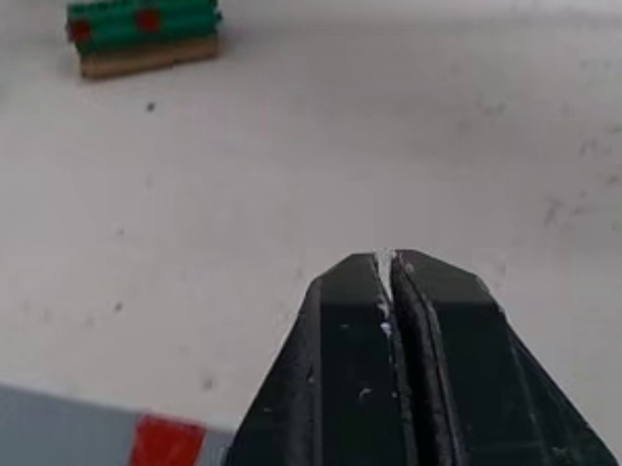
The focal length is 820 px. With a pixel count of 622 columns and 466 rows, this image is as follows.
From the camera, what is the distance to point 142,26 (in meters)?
0.258

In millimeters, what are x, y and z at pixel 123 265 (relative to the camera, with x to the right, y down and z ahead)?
(-48, 8, 208)

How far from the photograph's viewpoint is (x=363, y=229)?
0.215 metres

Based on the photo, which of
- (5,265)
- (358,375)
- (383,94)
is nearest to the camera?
(358,375)

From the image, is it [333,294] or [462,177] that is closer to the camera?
[333,294]

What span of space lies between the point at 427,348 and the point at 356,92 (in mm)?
189

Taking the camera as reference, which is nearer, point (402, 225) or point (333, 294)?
point (333, 294)

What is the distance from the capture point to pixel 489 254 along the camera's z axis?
20.8 centimetres

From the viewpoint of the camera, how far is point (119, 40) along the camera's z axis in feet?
0.843

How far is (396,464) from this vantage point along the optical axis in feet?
0.207

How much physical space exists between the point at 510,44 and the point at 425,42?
28mm

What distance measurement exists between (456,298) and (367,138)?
16.7cm

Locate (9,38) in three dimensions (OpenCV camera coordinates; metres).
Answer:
(-0.104, -0.067, 0.278)

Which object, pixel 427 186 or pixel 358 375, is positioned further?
pixel 427 186

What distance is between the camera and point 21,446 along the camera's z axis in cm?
11.0

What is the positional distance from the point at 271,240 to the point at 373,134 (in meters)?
0.050

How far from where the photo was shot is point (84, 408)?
114 millimetres

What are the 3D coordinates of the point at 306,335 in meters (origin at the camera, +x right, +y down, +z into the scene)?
(0.000, 0.010, 0.077)

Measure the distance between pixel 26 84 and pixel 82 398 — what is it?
0.400ft

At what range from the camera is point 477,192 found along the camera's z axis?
224 millimetres

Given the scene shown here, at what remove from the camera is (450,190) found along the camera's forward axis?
0.224 m

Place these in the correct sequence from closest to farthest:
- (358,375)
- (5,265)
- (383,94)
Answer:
(358,375)
(5,265)
(383,94)

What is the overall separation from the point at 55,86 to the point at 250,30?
0.067 meters
